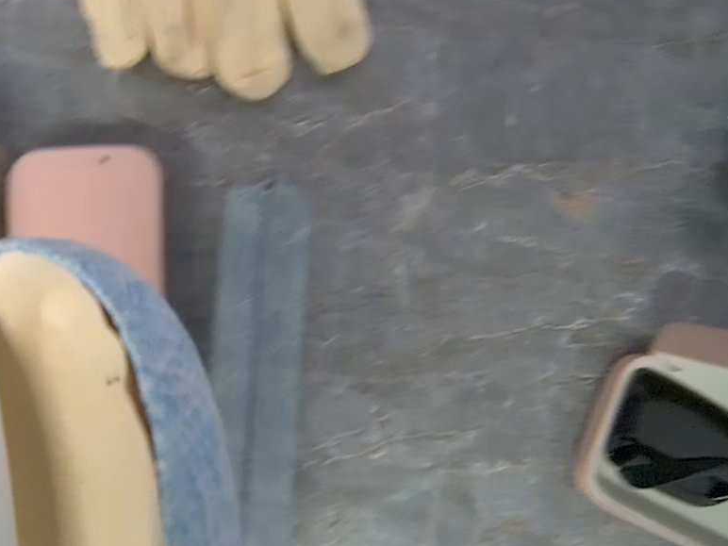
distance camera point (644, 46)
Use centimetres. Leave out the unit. 36.1
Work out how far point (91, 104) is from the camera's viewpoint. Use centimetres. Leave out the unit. 29.0
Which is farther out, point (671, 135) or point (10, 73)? point (671, 135)
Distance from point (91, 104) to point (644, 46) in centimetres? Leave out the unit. 27.3
